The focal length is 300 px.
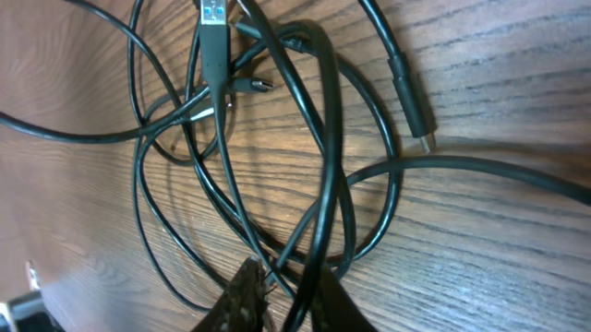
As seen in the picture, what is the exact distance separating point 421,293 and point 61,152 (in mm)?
460

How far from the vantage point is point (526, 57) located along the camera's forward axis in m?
0.09

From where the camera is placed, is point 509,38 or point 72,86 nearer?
point 509,38

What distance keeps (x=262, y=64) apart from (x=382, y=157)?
78 millimetres

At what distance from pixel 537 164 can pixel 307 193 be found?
95 millimetres

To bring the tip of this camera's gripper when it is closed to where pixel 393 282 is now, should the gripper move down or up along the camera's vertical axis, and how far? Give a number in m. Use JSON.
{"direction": "down", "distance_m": 0.019}

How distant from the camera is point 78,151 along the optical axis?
0.36m

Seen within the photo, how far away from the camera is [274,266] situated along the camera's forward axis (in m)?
0.17

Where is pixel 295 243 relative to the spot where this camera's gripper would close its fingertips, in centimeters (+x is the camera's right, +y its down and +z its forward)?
(0.2, 0.8, 6.8)

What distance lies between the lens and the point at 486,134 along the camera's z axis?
0.10 meters

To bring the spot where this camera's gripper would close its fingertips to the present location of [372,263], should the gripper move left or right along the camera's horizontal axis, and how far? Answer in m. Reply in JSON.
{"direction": "right", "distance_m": 0.038}

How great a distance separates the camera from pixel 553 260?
99 millimetres

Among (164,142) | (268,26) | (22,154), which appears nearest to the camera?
(268,26)

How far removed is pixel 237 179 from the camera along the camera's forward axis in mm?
188

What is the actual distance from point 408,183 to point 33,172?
0.65 metres

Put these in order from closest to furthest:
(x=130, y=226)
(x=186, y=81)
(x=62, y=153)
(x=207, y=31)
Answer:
(x=207, y=31) < (x=186, y=81) < (x=130, y=226) < (x=62, y=153)

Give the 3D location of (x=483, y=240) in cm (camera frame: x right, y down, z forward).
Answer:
(7.1, 2.8, 11.0)

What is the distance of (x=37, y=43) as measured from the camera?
14.42 inches

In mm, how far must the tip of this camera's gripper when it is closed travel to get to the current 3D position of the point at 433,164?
65

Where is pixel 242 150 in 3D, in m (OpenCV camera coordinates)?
(-0.030, -0.008, 0.180)

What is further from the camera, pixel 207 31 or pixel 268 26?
pixel 207 31

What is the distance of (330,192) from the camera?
2.84 inches

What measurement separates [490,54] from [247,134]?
0.12 metres

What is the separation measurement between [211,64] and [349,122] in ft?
0.24

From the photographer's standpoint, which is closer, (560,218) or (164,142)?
(560,218)

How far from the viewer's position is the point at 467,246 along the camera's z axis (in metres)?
0.11

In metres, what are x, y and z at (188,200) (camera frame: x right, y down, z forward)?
(-0.079, 0.027, 0.228)
